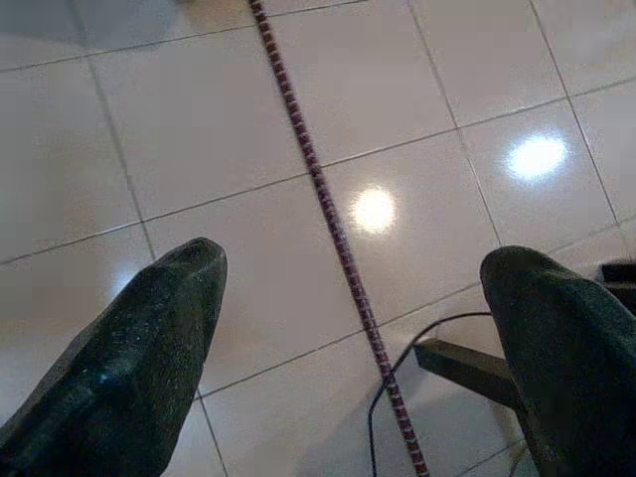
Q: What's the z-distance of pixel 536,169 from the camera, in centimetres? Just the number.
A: 83.2
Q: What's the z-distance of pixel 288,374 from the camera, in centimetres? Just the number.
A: 68.6
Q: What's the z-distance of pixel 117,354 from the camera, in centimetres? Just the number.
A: 5.8
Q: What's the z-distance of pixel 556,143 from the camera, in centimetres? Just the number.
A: 84.7
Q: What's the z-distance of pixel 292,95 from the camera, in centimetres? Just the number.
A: 74.6
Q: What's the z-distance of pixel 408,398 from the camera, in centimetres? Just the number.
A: 74.2
